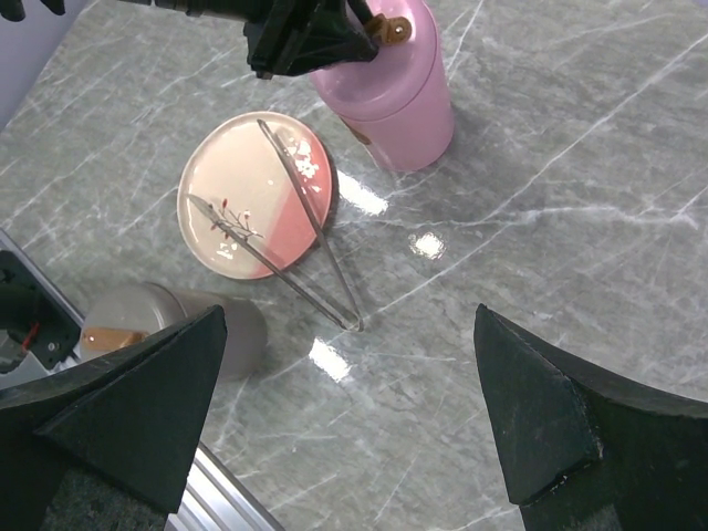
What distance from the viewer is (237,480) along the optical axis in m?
0.499

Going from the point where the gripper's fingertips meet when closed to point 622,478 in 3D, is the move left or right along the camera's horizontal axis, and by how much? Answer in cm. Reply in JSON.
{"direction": "right", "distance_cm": 4.4}

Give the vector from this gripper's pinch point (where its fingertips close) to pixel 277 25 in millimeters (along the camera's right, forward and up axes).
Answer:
(-44, 101, 156)

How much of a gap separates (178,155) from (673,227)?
1.917 ft

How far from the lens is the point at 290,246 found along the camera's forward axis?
51.1cm

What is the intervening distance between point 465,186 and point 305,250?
193mm

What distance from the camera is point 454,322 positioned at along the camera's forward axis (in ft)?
1.504

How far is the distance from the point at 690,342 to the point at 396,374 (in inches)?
11.04

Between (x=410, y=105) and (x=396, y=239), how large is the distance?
0.165m

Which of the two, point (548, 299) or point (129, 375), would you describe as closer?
point (129, 375)

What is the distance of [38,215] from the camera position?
642mm

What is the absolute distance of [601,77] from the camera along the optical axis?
45.2 centimetres

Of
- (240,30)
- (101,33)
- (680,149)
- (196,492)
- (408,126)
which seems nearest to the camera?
(408,126)

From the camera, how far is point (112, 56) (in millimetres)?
643

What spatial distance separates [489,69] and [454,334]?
29.8cm

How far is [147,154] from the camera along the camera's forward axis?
0.600 metres

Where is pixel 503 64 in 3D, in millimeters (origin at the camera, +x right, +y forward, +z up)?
(158, 482, 222)

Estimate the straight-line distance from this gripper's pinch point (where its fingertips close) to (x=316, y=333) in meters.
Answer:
0.357

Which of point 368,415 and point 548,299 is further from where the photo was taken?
point 368,415

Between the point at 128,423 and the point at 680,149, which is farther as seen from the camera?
the point at 680,149

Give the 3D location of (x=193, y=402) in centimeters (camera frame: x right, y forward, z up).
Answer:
(-4.8, 12.3, -3.9)

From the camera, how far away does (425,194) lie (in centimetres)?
48.6

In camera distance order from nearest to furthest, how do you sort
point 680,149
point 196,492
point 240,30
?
point 680,149, point 196,492, point 240,30

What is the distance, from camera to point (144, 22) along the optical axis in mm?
636

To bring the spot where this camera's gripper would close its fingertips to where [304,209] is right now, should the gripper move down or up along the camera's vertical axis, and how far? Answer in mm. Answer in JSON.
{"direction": "up", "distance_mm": 79}

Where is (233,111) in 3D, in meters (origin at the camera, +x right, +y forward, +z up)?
(-0.169, 0.571, 0.200)

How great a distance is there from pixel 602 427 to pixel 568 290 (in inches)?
15.81
